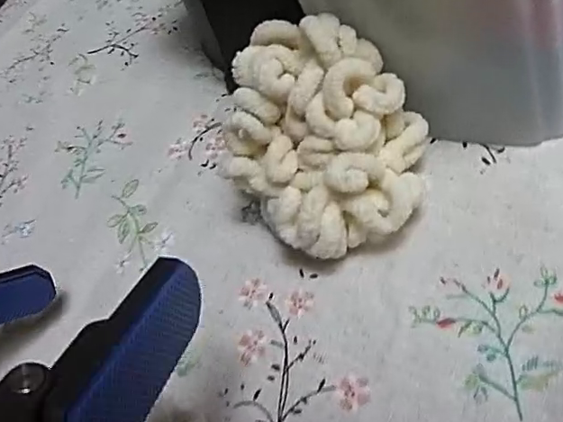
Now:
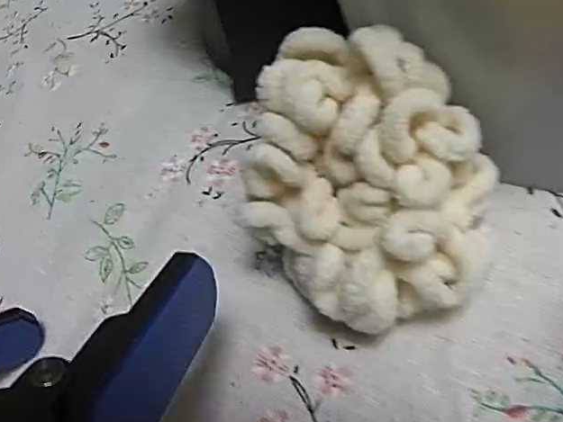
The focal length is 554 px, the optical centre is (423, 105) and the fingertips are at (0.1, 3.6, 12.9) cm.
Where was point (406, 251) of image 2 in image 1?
[343, 184]
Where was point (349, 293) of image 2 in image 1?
[303, 221]
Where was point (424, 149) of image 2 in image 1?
[358, 106]
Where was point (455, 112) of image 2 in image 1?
[385, 78]
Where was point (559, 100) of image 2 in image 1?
[468, 62]
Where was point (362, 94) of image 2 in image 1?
[310, 67]
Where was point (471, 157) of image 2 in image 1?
[399, 112]
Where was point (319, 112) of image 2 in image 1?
[277, 83]
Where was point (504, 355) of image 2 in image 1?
[437, 277]
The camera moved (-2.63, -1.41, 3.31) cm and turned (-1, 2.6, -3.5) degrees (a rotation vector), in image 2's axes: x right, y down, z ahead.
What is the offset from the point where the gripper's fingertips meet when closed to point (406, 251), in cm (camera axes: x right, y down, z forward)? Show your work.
Match in image 1: (343, 184)
Lens distortion: small
Corrected for the turn = (343, 184) rotated by (1, -2.6, 3.5) degrees = (313, 169)
Disparity in x = 313 - 406 = -93 px
Pixels from centre = 313 - 423 = -110 px
Depth = (focal length × move right - pixels from centre × move ahead) / disparity = (554 × (-2.63) - (-110) × 3.31) / (-93) = (-1457.02 - (-364.1)) / (-93) = -1092.92 / (-93) = 11.8 cm
Right of the camera = (x - centre x) × depth / focal length = (406 - 423) × 11.8 / 554 = -0.4 cm
Down from the camera = (y - centre y) × depth / focal length = (251 - 105) × 11.8 / 554 = 3.1 cm
From the fingertips = (right, down, depth) - fingertips = (-0.4, 3.1, 11.8) - (0.1, 3.6, 12.9) = (-0.5, -0.5, -1.1) cm
Between the fingers? yes
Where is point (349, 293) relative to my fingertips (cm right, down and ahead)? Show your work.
Match in image 1: (303, 221)
Lens distortion: small
Corrected for the turn = (303, 221) rotated by (1, -2.6, 3.5) degrees = (270, 204)
Disparity in y = 204 - 293 = -89 px
Pixels from centre = 204 - 105 = 99 px
Depth = (focal length × move down - pixels from centre × move ahead) / disparity = (554 × (-1.41) - 99 × 3.31) / (-89) = (-781.14 - 327.69) / (-89) = -1108.83 / (-89) = 12.5 cm
Right of the camera ≈ -1.7 cm
Down from the camera ≈ 4.5 cm
From the fingertips = (right, down, depth) - fingertips = (-1.7, 4.5, 12.5) - (0.1, 3.6, 12.9) = (-1.8, 0.9, -0.4) cm
Between the fingers? yes
